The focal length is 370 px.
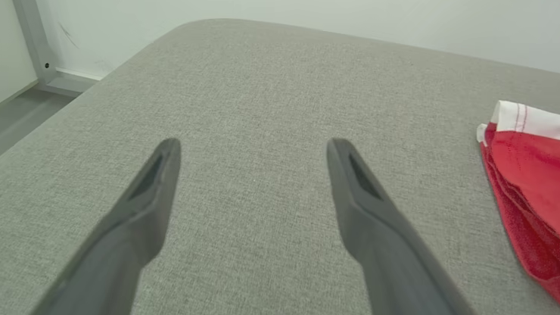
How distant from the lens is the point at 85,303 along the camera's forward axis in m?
0.063

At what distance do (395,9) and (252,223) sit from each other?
1.657 feet

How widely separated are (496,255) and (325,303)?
10.3 centimetres

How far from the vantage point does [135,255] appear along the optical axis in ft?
0.254

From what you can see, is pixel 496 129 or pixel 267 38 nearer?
pixel 496 129

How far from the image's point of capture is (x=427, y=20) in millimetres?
599

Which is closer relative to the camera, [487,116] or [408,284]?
[408,284]

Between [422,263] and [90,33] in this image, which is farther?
[90,33]

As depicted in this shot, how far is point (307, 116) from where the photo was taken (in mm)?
303

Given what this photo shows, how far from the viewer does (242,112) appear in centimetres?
30.3

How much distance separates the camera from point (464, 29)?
0.598 metres

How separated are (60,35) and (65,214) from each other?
70.5cm

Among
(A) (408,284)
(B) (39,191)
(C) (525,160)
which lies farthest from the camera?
(C) (525,160)

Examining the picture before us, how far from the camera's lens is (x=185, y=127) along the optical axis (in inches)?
11.33

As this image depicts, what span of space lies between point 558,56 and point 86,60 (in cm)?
89.8

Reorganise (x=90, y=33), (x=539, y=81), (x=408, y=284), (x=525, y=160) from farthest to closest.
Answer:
(x=90, y=33)
(x=539, y=81)
(x=525, y=160)
(x=408, y=284)

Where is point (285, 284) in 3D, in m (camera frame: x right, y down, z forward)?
(0.002, 0.067, 0.208)

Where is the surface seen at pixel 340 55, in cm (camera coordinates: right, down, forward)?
(6.5, -11.0, 39.9)

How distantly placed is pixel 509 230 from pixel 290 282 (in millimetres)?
135

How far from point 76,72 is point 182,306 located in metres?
0.798

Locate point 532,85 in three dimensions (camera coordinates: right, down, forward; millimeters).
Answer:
(253, -73, 382)

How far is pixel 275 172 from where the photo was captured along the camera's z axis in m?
0.258

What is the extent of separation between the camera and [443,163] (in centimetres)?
27.2
